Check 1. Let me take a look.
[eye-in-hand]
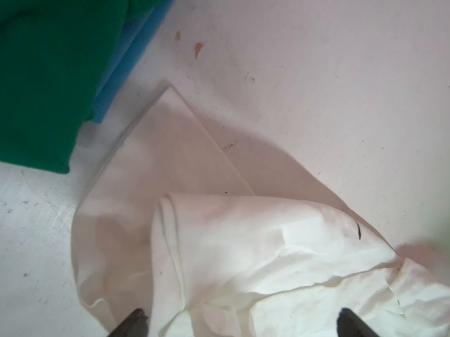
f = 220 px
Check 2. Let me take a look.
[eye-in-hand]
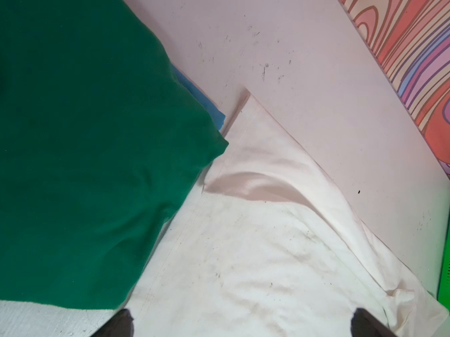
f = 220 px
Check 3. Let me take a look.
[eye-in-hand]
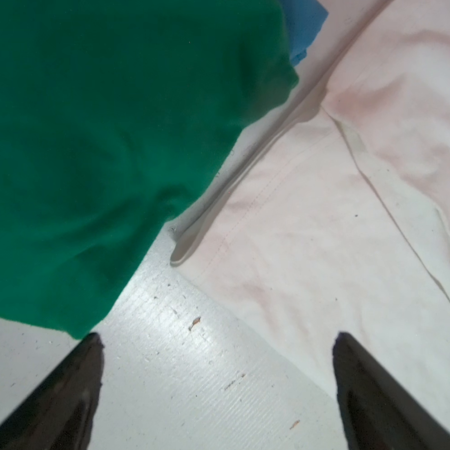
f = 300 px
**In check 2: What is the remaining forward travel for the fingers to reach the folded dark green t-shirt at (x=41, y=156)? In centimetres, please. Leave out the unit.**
7.8

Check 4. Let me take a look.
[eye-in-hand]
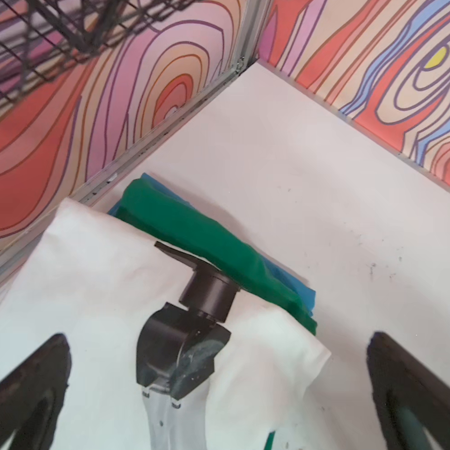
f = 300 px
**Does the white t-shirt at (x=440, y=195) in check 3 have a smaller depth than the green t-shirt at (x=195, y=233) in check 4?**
Yes.

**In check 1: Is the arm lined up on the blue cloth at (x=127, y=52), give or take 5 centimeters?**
No.

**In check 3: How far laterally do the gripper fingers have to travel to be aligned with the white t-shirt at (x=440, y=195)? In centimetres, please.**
right 15.4

